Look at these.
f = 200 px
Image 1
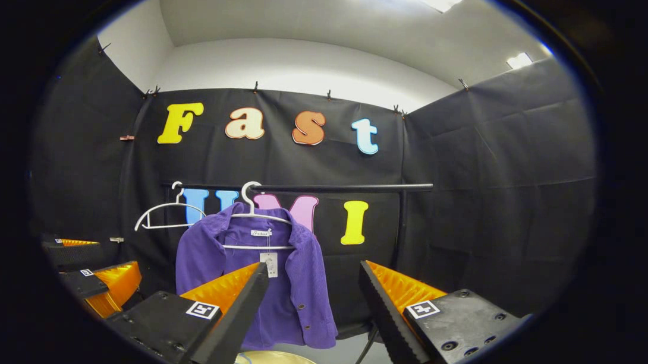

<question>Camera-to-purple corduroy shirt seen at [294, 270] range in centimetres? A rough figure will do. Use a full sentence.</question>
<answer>The estimated depth of the purple corduroy shirt seen at [294, 270] from the camera is 43 cm.</answer>
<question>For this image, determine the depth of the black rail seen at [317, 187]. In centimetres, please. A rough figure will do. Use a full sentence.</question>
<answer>The black rail seen at [317, 187] lies at roughly 40 cm from the camera.</answer>
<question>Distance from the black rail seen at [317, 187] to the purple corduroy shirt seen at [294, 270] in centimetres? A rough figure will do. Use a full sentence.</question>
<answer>The real-world distance between the purple corduroy shirt seen at [294, 270] and the black rail seen at [317, 187] is approximately 25 cm.</answer>
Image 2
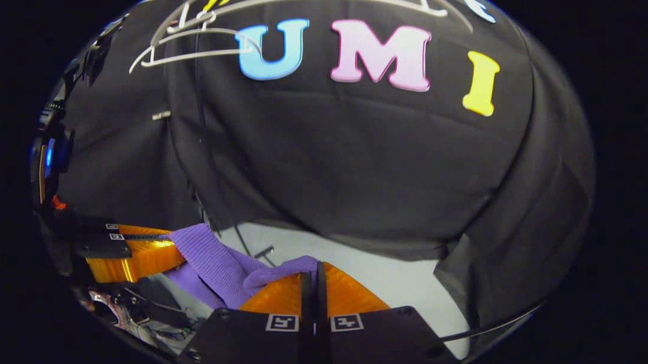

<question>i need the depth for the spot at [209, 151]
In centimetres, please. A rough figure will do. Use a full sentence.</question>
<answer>The spot at [209, 151] has a depth from the camera of 77 cm.</answer>
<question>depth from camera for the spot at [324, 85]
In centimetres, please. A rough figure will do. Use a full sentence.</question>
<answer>In this image, the depth of the spot at [324, 85] is roughly 59 cm.</answer>
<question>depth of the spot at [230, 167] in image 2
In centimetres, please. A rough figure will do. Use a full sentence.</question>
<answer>In camera coordinates, the spot at [230, 167] in image 2 has a depth of 87 cm.</answer>
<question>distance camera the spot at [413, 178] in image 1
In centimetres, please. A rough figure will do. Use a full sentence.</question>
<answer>From the lens, the spot at [413, 178] in image 1 is about 117 cm away.</answer>
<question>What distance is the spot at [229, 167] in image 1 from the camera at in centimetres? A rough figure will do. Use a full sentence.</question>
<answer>The depth at the spot at [229, 167] in image 1 is 90 cm.</answer>
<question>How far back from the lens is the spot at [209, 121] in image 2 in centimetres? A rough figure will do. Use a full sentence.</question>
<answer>In camera coordinates, the spot at [209, 121] in image 2 has a depth of 69 cm.</answer>
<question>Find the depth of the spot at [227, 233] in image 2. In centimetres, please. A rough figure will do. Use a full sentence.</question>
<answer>The spot at [227, 233] in image 2 is at a depth of 125 cm.</answer>
